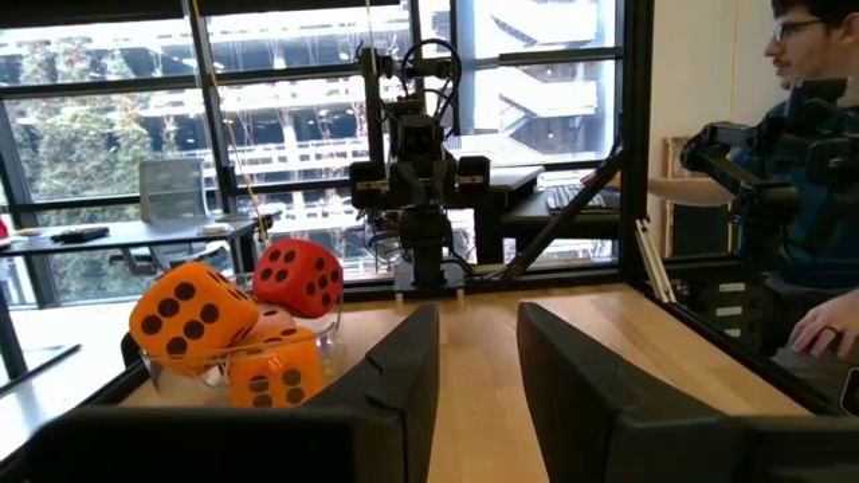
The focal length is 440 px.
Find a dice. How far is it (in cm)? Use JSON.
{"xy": [299, 273], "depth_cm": 51.1}
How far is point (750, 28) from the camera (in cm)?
235.9
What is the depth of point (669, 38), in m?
2.37
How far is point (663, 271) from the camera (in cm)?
70.3
